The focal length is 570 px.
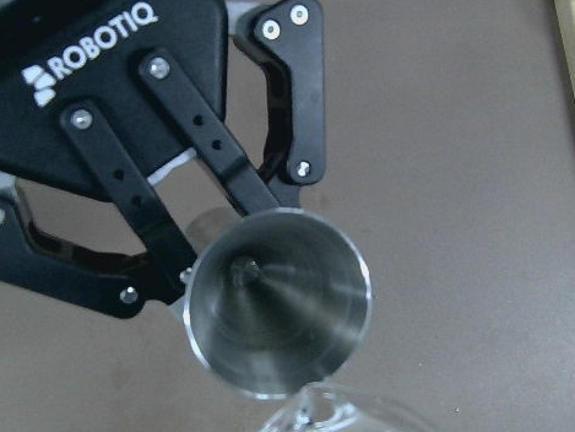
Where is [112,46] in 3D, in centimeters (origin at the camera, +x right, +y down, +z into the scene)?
(-4.8, -4.6, 15.5)

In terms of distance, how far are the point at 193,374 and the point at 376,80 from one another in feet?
0.77

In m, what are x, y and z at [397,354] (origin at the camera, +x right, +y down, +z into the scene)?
(0.074, 0.093, 0.380)

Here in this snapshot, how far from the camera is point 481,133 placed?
0.41 m

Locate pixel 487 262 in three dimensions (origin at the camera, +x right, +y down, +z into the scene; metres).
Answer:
(0.141, 0.032, 0.397)

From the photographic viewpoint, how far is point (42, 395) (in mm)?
340

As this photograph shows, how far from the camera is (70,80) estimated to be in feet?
0.50

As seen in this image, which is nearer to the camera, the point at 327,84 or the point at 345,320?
the point at 345,320

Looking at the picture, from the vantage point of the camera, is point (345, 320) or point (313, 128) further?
point (313, 128)

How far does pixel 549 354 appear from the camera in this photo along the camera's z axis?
0.40m

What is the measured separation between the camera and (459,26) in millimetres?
411

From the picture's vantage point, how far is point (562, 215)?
1.345ft

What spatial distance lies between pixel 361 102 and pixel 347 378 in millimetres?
187

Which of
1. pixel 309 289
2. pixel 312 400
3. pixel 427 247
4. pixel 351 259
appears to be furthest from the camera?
pixel 427 247

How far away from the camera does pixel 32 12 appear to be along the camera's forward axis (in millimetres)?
135

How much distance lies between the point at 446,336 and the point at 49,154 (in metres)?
0.30

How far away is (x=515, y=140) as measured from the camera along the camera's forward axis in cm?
41.0

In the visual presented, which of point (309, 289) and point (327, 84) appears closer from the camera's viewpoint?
point (309, 289)

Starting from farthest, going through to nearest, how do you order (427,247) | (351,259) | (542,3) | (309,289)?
(542,3)
(427,247)
(309,289)
(351,259)

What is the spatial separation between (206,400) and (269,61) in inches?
9.73

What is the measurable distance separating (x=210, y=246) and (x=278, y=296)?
5.0 centimetres

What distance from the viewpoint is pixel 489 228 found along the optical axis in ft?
1.31

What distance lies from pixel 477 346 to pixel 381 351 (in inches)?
2.72
